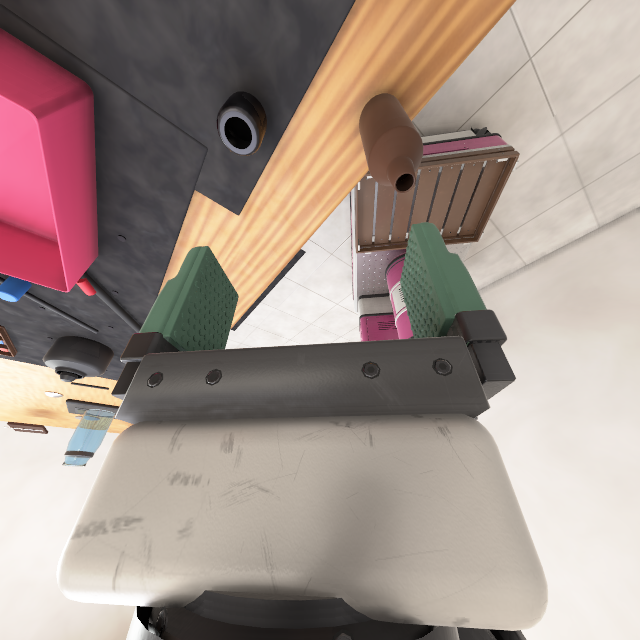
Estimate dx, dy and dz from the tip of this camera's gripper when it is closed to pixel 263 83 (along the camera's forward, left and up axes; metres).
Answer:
(0.181, 0.068, 0.272)

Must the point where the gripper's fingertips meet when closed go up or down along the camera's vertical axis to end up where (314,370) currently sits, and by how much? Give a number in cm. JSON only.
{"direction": "down", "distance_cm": 4.2}

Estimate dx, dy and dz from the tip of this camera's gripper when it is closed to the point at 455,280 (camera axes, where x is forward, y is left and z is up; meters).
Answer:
(-0.043, -0.051, -0.015)

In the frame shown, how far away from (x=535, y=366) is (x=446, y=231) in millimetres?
927

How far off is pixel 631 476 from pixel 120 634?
3894mm

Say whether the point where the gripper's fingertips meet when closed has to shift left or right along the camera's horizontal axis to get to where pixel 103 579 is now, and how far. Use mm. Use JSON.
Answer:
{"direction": "left", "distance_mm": 37}

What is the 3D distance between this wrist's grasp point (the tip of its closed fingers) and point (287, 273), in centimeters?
150.6

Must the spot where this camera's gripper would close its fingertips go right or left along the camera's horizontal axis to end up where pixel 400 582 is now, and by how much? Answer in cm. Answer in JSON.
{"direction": "right", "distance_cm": 1.8}

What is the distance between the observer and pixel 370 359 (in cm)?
6.5

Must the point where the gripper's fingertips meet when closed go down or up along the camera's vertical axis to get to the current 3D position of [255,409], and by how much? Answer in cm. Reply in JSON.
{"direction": "down", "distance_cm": 5.1}

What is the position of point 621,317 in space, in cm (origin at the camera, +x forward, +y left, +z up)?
(112.5, -139.4, 1.2)

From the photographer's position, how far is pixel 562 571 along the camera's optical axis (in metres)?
1.001

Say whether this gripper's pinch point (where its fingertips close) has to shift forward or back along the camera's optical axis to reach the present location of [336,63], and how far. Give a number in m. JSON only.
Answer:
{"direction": "forward", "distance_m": 0.170}

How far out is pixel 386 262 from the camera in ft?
3.902

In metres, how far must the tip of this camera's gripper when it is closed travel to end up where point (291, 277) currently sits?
1.528

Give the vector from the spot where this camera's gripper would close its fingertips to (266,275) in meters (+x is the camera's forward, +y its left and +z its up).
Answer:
(0.463, 0.126, 0.079)

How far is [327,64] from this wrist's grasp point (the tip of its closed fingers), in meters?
0.333

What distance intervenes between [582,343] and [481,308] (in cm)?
167.5

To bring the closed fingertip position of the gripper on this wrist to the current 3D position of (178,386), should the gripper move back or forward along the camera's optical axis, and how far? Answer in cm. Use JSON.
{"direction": "back", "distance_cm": 6.0}

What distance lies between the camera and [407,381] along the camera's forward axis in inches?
2.37
